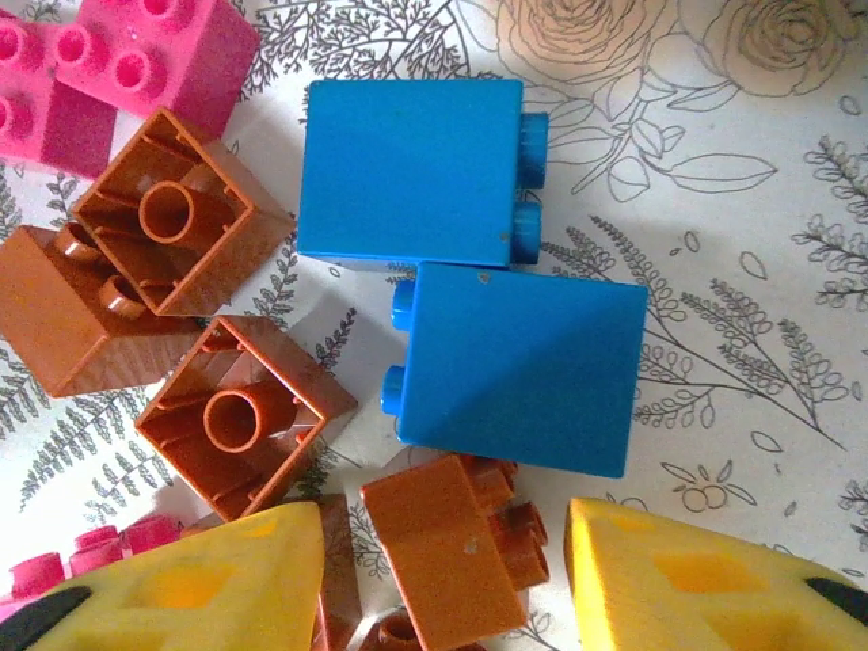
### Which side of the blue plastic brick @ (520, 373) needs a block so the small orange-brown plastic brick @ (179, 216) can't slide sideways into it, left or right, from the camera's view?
Left.

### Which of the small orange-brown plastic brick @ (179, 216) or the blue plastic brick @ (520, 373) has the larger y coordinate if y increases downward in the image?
The blue plastic brick.

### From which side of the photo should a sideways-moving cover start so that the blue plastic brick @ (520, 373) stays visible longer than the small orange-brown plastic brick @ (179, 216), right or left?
Left.

